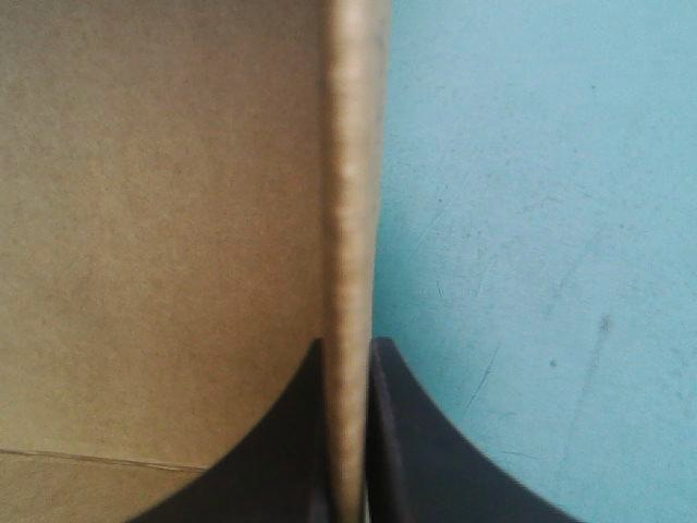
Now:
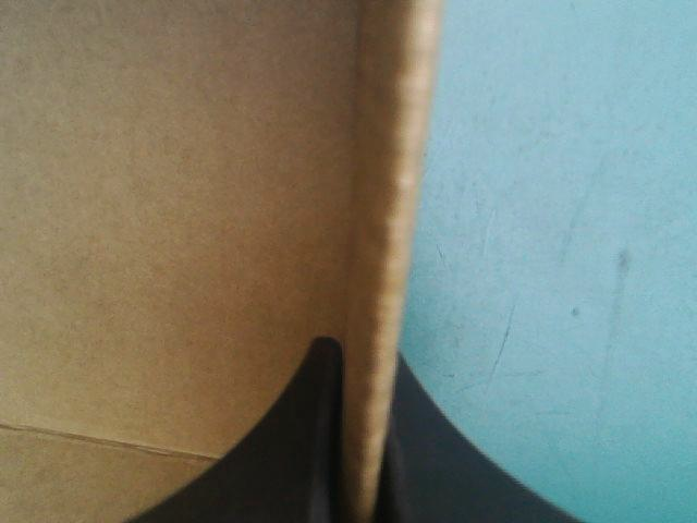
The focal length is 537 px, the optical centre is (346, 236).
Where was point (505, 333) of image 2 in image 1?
[486, 372]
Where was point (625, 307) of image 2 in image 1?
[601, 368]
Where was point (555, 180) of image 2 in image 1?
[553, 241]
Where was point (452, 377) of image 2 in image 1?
hidden
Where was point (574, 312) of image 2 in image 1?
[552, 363]
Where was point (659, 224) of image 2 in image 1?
[644, 297]
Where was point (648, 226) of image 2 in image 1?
[634, 296]
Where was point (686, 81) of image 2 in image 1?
[690, 170]
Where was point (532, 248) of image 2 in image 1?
[522, 299]
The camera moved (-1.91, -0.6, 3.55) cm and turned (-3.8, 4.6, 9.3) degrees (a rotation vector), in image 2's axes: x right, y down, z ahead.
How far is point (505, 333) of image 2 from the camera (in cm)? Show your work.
Same point in image 1: (486, 372)
Lens distortion: small
With the camera's turn undone = (486, 372) rotated by (3.8, -4.6, -9.3) degrees = (456, 313)
Shift in x = 456 - 505 = -49 px
Pixels from centre = 456 - 346 = 110 px
Depth = (focal length × move right - pixels from centre × move ahead) / shift = (537 × (-1.91) - 110 × 3.55) / (-49) = (-1025.67 - 390.5) / (-49) = -1416.17 / (-49) = 28.9 cm
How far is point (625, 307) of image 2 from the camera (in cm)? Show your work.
Same point in image 1: (601, 368)
Lens distortion: small
With the camera's turn undone = (601, 368) rotated by (3.8, -4.6, -9.3) degrees = (562, 290)
Shift in x = 562 - 625 = -63 px
Pixels from centre = 562 - 346 = 216 px
Depth = (focal length × move right - pixels from centre × move ahead) / shift = (537 × (-1.91) - 216 × 3.55) / (-63) = (-1025.67 - 766.8) / (-63) = -1792.47 / (-63) = 28.5 cm
